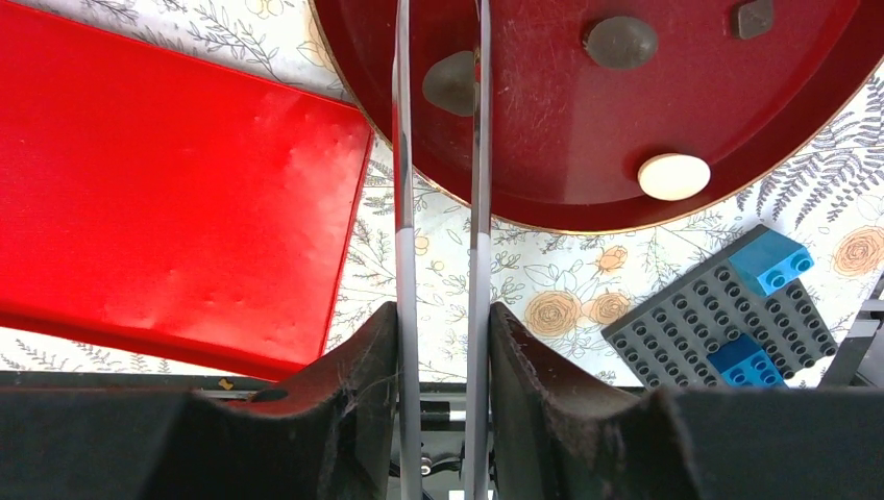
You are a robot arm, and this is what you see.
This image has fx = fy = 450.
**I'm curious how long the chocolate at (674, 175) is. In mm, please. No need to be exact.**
About 42 mm.

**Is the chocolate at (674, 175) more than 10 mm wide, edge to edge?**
Yes.

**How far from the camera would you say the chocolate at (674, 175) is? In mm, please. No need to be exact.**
About 258 mm.

